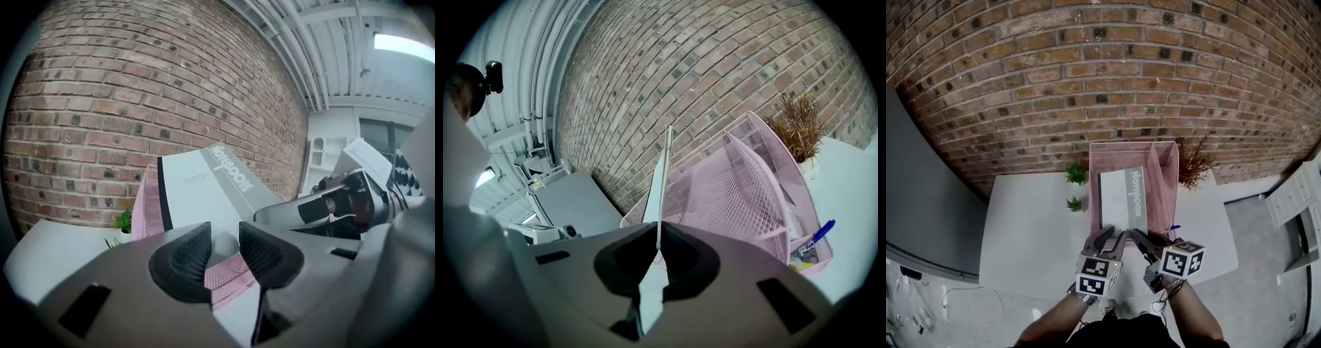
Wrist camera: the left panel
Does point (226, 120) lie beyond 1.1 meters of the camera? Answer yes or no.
no
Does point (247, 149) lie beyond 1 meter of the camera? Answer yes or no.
no
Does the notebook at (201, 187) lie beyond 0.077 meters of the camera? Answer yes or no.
yes
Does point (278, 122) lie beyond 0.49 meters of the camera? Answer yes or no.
yes
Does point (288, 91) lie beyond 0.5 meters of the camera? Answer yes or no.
yes
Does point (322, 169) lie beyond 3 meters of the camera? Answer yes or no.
no
